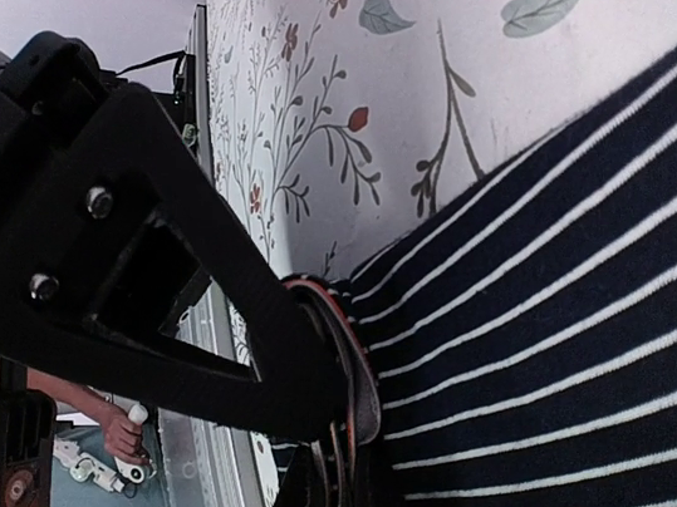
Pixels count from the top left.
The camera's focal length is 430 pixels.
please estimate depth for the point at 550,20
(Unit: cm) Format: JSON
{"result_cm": 6}

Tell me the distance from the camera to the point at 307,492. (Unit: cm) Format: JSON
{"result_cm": 7}

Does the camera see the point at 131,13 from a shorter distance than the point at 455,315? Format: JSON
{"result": false}

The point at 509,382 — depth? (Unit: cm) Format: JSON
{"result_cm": 7}

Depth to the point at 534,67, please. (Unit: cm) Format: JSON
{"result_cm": 7}

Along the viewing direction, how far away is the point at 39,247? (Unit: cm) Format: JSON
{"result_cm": 7}

